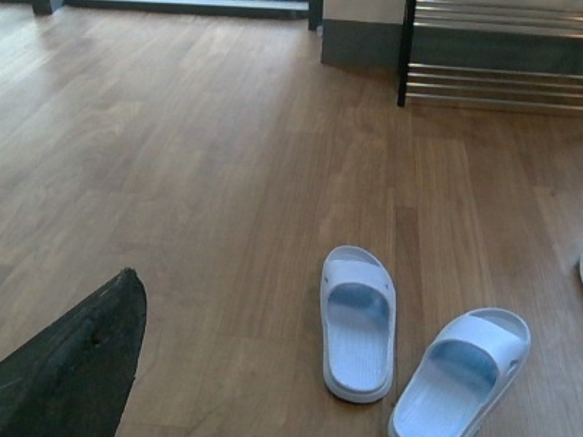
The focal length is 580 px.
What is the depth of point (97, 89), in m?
1.337
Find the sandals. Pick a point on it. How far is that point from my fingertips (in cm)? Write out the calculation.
Where the fingertips would meet: at (374, 289), depth ≈ 10.2 cm
Sandals: at (356, 320), depth ≈ 70.0 cm
Forward = object depth - fingertip depth = 70.0 - 10.2 = 59.8 cm
Right of the fingertips ≈ 3.1 cm
Down from the fingertips ≈ 16.3 cm
Distance = √(forward² + right² + down²) = √(59.8² + 3.1² + 16.3²) = 62.1 cm
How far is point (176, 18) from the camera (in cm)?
175.1
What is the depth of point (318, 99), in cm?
128.1
